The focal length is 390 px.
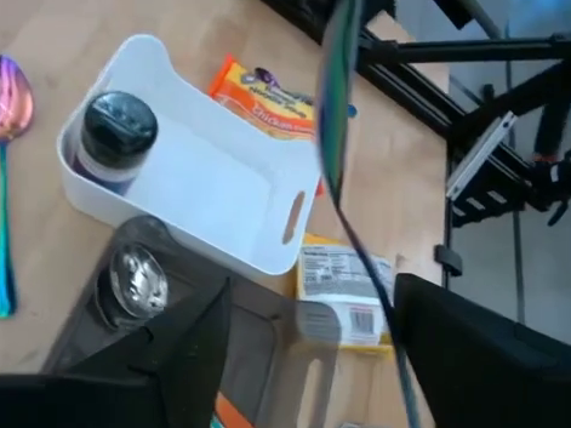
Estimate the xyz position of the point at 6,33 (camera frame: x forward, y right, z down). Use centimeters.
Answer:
(32.7, -23.9, -15.5)

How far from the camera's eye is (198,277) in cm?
34.9

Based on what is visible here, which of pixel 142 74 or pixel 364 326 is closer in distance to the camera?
pixel 142 74

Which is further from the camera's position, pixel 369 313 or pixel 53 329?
pixel 369 313

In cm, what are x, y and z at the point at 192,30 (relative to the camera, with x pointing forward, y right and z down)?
(44.0, -10.6, -20.6)

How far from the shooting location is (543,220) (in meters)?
2.722

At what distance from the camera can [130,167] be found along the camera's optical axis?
0.833 ft

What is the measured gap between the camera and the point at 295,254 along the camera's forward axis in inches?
12.73

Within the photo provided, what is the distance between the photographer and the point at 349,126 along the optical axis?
54.2 cm

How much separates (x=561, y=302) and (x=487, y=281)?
0.789 m

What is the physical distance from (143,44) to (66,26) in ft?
0.382

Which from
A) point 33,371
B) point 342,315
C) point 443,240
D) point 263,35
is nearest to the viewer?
point 33,371

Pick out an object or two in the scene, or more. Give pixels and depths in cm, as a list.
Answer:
- black-lidded jar (119, 124): 23.7 cm

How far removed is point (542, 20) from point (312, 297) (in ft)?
15.291

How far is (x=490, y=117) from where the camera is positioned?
611 millimetres

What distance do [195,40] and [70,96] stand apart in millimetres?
160

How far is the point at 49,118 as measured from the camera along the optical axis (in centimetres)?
32.5

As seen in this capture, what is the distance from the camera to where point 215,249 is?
0.289 metres
